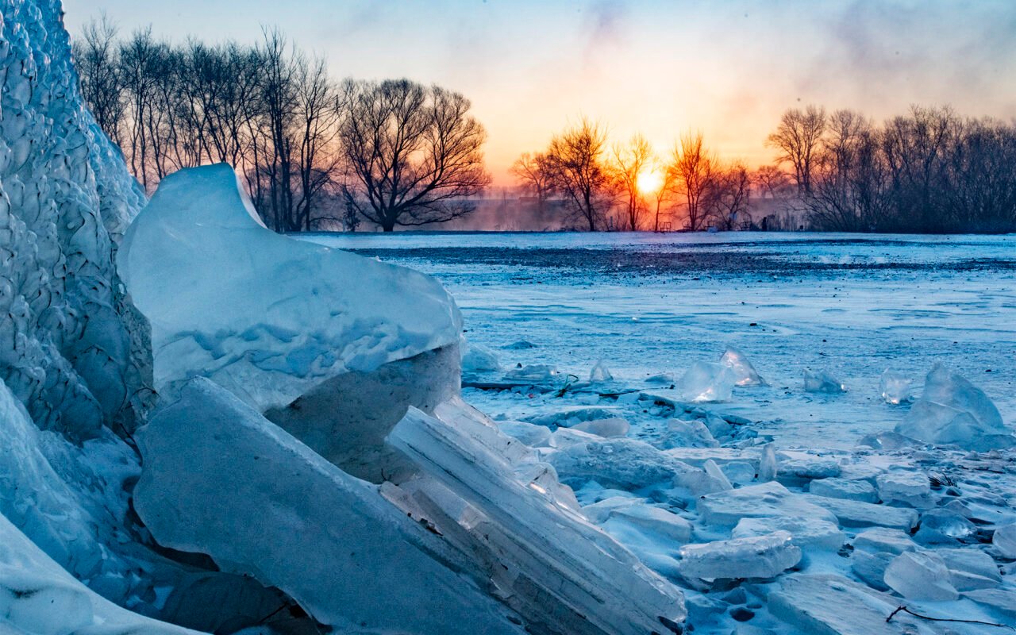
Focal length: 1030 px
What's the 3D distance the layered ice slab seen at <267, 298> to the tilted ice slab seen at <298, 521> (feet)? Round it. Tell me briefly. Just about 2 feet.
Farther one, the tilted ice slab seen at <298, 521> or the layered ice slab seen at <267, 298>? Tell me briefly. the layered ice slab
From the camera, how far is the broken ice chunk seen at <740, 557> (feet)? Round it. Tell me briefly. Close to 7 feet.
